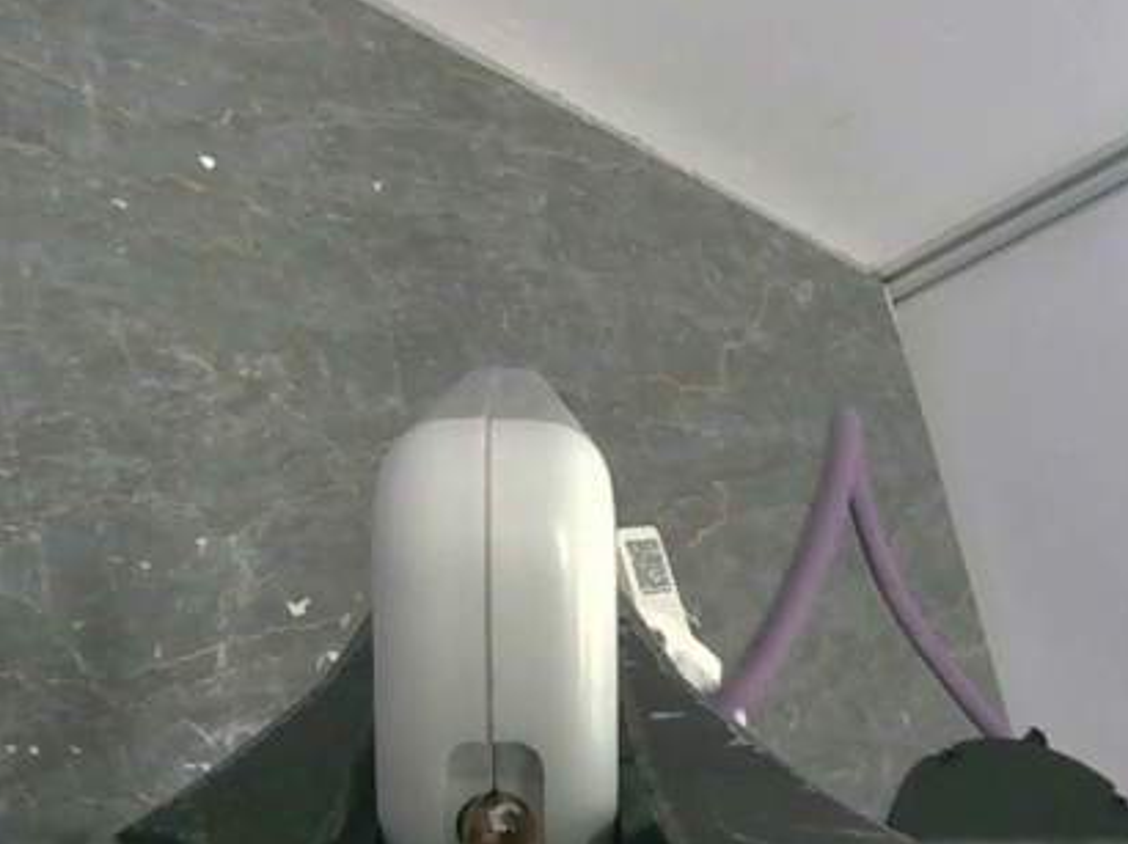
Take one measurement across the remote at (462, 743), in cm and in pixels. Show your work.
Physical size ≈ 1.7 cm
Endpoints: (375, 743), (620, 743)
Size in the image = 620 − 375 = 245 px
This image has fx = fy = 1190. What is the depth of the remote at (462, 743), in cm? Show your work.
Depth = focal length × physical size / size in the image = 1190 × 1.7 / 245 = 8.3 cm
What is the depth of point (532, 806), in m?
0.08
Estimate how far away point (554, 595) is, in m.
0.08
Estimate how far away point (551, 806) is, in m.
0.08
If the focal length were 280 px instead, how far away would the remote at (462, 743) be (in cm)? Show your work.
Depth = focal length × physical size / size in the image = 280 × 1.7 / 245 = 1.9 cm
